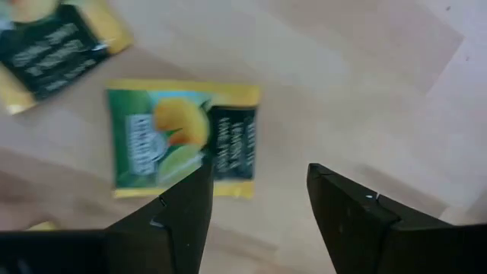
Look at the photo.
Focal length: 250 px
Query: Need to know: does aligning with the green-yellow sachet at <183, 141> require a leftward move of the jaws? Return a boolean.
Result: True
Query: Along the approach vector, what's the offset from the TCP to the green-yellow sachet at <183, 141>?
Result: 1.0 in.
